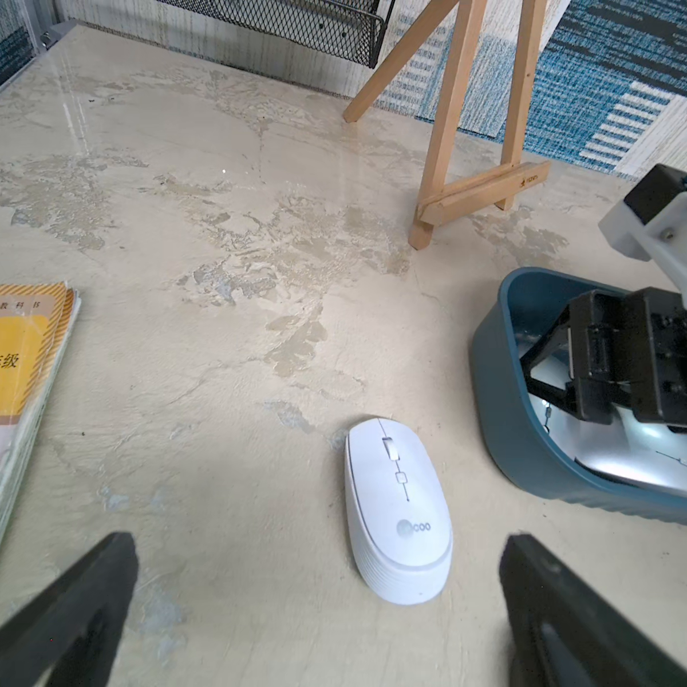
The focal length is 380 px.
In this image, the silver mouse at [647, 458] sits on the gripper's right.
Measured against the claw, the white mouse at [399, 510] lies right.
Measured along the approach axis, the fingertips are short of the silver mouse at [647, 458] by 14.1cm.
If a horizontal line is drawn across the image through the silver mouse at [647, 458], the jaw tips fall below it.
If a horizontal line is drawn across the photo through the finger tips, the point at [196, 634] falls below it.
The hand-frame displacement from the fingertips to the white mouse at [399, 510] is 4.2cm to the right, 8.9cm down and 8.5cm forward.
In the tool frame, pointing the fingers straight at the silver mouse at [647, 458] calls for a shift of 22.9cm to the right and 10.8cm down.
